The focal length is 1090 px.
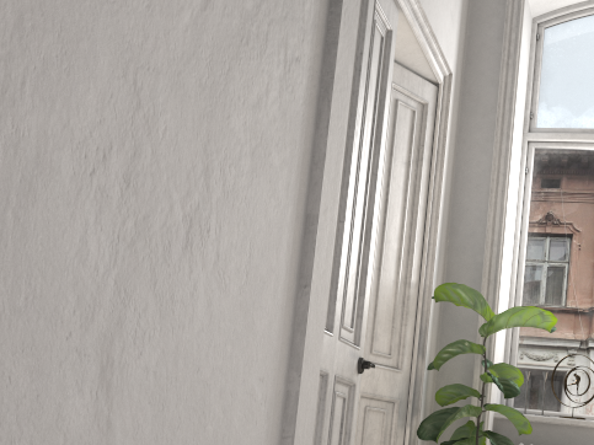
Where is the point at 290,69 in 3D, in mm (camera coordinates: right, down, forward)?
(-23, -555, 4009)

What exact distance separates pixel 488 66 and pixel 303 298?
364cm

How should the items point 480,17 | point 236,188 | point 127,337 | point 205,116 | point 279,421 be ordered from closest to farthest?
point 127,337, point 205,116, point 236,188, point 279,421, point 480,17

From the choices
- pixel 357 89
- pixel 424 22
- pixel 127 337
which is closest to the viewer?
pixel 127 337

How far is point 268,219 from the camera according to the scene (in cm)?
385

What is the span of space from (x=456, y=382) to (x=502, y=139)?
63.7 inches

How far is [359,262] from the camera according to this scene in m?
5.19

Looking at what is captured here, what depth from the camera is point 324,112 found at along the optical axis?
171 inches

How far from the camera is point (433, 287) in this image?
676 cm

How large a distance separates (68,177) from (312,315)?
2015mm

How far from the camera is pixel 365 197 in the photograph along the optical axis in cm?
525

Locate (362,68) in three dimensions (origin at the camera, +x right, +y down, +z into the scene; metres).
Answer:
(0.29, -0.70, 4.99)

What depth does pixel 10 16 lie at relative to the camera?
2292 mm

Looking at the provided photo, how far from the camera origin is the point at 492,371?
6.74 meters

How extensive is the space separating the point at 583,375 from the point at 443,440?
42.8 inches

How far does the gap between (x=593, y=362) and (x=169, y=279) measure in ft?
14.9

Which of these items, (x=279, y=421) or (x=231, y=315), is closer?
(x=231, y=315)

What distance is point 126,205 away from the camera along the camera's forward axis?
2.81 metres

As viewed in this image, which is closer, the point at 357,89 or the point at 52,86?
the point at 52,86

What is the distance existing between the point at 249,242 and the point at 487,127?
154 inches

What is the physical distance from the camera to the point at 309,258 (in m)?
4.22

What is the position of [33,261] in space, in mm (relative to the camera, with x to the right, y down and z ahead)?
(-582, 86, 2404)
